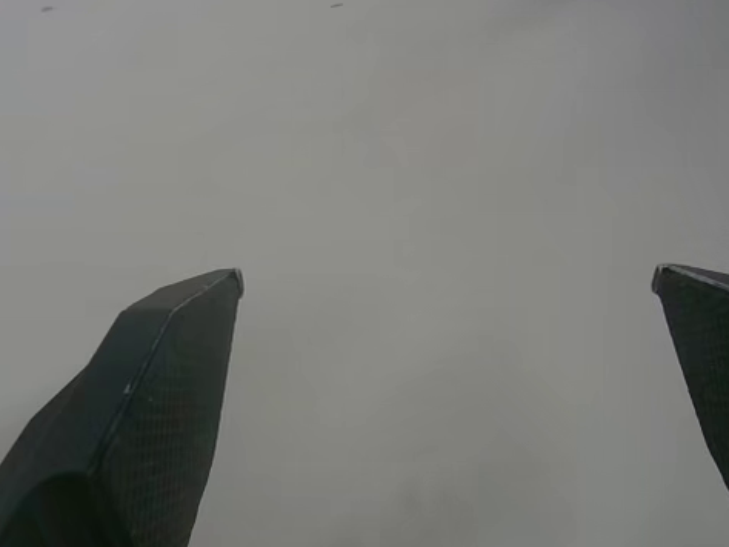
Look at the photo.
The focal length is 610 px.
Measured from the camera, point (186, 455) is 3.0 in away.
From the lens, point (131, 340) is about 2.8 in away.
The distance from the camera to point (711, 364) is 3.4 in.
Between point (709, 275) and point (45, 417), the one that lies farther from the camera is point (709, 275).
